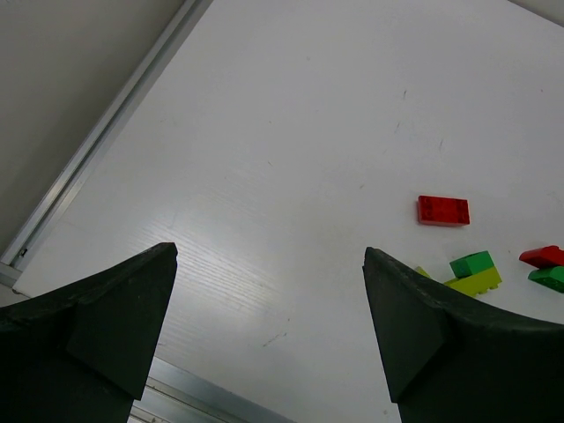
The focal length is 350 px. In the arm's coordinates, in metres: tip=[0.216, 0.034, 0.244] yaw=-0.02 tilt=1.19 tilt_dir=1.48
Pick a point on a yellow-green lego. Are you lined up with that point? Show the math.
Yellow-green lego: pixel (472, 285)
Spot straight below the gripper: (242, 295)
Gap right in the image: about 0.252 m
Gap up in the image: about 0.012 m
Image right, in the arm's axes = (cos(yaw), sin(yaw)) = (cos(-0.02), sin(-0.02)) = (1.000, -0.020)
Image up, in the arm's axes = (-sin(yaw), cos(yaw)) = (0.020, 1.000)
Move = gap right * image right + gap up * image up = 0.252 * (1.000, -0.020) + 0.012 * (0.020, 1.000) = (0.252, 0.007) m
Goal = tip + move = (0.216, 0.034) + (0.252, 0.007) = (0.468, 0.041) m
Distance to move = sqrt(0.252^2 + 0.007^2) = 0.252 m
Lined up (within 0.02 m)? 0.252 >= 0.02, so no
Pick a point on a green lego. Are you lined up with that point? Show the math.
Green lego: pixel (474, 263)
Spot straight below the gripper: (242, 295)
Gap right in the image: about 0.257 m
Gap up in the image: about 0.036 m
Image right, in the arm's axes = (cos(yaw), sin(yaw)) = (cos(-0.02), sin(-0.02)) = (1.000, -0.020)
Image up, in the arm's axes = (-sin(yaw), cos(yaw)) = (0.020, 1.000)
Move = gap right * image right + gap up * image up = 0.257 * (1.000, -0.020) + 0.036 * (0.020, 1.000) = (0.258, 0.031) m
Goal = tip + move = (0.216, 0.034) + (0.258, 0.031) = (0.474, 0.065) m
Distance to move = sqrt(0.258^2 + 0.031^2) = 0.260 m
Lined up (within 0.02 m)? 0.260 >= 0.02, so no
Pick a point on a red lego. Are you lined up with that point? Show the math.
Red lego: pixel (435, 211)
Spot straight below the gripper: (242, 295)
Gap right in the image: about 0.225 m
Gap up in the image: about 0.101 m
Image right, in the arm's axes = (cos(yaw), sin(yaw)) = (cos(-0.02), sin(-0.02)) = (1.000, -0.020)
Image up, in the arm's axes = (-sin(yaw), cos(yaw)) = (0.020, 1.000)
Move = gap right * image right + gap up * image up = 0.225 * (1.000, -0.020) + 0.101 * (0.020, 1.000) = (0.227, 0.097) m
Goal = tip + move = (0.216, 0.034) + (0.227, 0.097) = (0.443, 0.131) m
Distance to move = sqrt(0.227^2 + 0.097^2) = 0.247 m
Lined up (within 0.02 m)? 0.247 >= 0.02, so no
